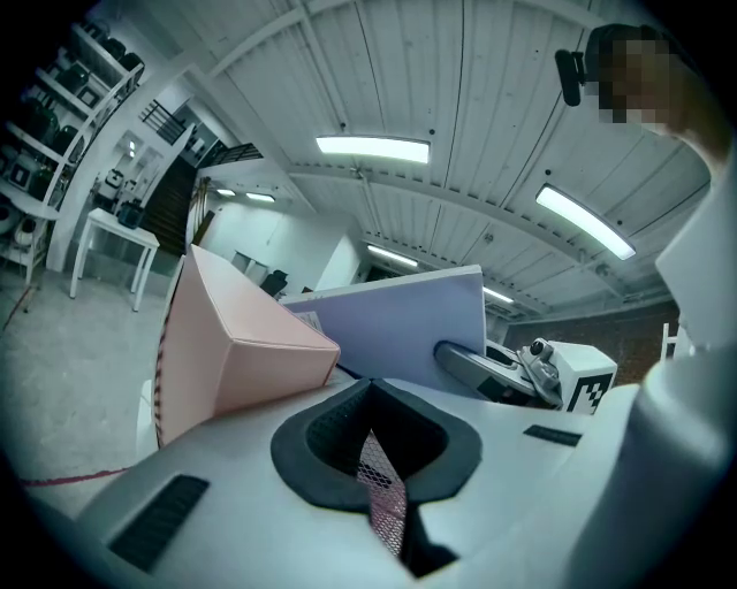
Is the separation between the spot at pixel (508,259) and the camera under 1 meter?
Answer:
no
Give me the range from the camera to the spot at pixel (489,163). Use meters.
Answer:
1.306 meters
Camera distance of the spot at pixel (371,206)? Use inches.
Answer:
118.4 inches
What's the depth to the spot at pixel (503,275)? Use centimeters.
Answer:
303.9 centimeters
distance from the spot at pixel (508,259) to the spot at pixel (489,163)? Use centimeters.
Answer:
184.0 centimeters
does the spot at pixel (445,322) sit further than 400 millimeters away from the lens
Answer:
no
